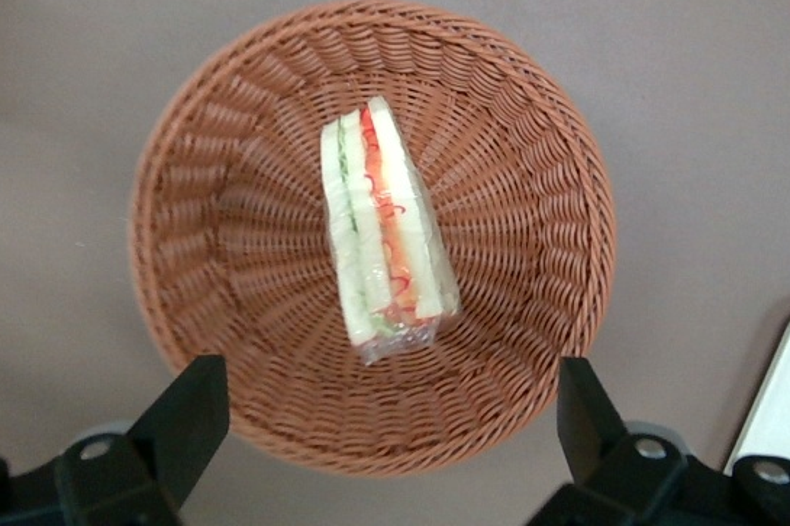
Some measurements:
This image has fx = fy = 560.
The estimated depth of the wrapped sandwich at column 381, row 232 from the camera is eleven inches.
